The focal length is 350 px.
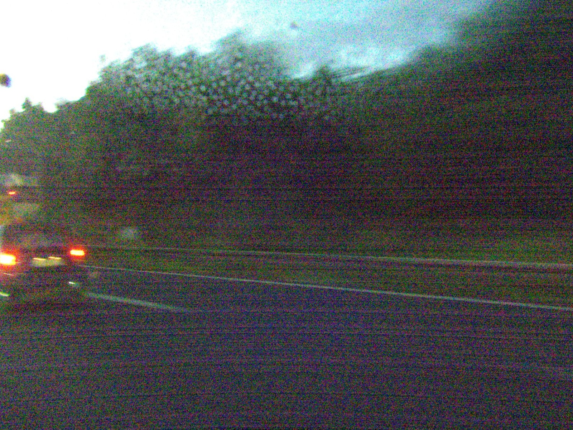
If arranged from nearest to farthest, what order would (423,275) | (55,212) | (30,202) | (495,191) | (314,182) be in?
(423,275)
(495,191)
(314,182)
(55,212)
(30,202)

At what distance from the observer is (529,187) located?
40.5ft

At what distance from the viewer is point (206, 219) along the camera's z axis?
18.3 metres

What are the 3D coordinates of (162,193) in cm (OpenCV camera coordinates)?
(-871, -143, 2436)

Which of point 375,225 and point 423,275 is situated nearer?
point 423,275

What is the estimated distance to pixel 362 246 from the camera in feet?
42.9

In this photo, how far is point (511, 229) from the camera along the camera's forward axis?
11.7 meters

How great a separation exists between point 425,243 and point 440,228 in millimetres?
1409

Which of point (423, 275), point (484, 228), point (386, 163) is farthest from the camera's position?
point (386, 163)

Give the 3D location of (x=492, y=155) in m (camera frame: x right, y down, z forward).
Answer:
(7.14, -1.99, 12.61)

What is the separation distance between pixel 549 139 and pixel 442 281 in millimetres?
8006

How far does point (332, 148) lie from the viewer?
1646cm

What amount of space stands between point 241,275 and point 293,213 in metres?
5.52

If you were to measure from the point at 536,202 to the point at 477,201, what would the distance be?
1.74m

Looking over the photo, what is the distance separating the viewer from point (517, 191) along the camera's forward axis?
12208mm

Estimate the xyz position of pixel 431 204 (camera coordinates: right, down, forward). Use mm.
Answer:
(5568, -376, 13850)

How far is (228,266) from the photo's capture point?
42.0ft

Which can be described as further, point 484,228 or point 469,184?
point 469,184

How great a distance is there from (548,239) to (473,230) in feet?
6.89

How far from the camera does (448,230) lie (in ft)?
41.2

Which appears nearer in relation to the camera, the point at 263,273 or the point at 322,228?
the point at 263,273

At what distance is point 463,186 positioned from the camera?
44.0 feet

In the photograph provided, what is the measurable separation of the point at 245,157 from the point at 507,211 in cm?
1144
